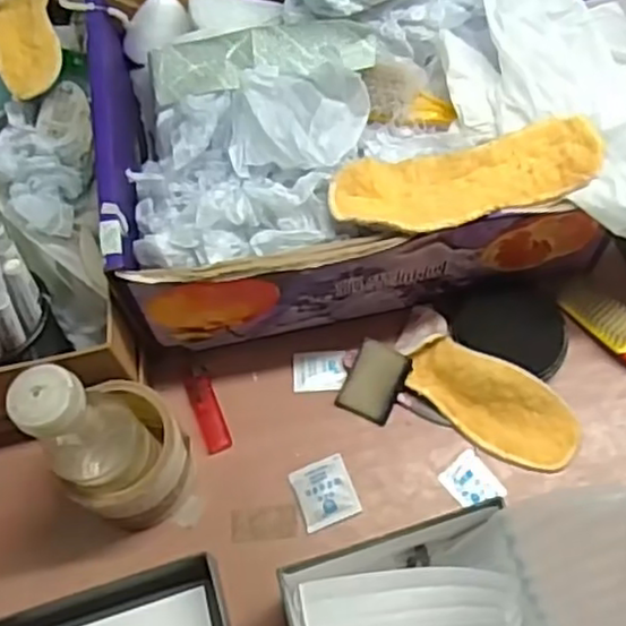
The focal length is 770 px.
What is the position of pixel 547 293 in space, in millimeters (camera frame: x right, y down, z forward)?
(210, -17, 679)

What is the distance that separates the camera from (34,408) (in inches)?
18.05

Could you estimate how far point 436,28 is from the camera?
0.608 m

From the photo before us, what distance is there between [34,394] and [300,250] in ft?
0.662

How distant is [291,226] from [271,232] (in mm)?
15

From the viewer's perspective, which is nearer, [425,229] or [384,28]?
[425,229]

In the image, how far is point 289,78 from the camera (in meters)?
0.592

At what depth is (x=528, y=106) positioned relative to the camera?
22.51 inches

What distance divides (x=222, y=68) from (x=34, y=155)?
172mm

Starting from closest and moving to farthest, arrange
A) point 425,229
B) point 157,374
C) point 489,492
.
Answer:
point 425,229, point 489,492, point 157,374

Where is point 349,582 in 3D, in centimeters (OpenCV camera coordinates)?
(2.4, 17.1, 50.2)

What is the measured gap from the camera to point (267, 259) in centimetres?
54.6

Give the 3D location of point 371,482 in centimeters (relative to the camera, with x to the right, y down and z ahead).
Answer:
(4.7, 13.3, 61.5)

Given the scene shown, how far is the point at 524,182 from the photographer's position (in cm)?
55.8

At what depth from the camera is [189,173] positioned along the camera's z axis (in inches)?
24.29

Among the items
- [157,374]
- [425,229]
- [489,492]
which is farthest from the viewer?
[157,374]

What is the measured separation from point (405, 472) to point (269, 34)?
368 mm

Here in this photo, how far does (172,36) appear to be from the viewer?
69.7 centimetres

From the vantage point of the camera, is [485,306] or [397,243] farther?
[485,306]

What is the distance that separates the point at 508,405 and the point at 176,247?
0.291 m

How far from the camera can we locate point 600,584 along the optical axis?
0.424m

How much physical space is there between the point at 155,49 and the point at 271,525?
419mm

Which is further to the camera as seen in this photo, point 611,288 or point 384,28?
point 611,288
